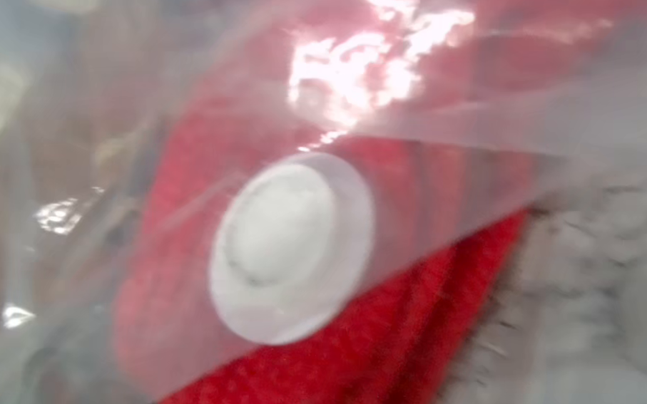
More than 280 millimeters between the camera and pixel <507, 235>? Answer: no
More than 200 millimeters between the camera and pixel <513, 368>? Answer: no
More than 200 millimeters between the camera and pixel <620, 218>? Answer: no
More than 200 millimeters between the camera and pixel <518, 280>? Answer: no
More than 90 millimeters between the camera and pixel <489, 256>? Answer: yes
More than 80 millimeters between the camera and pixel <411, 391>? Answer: yes
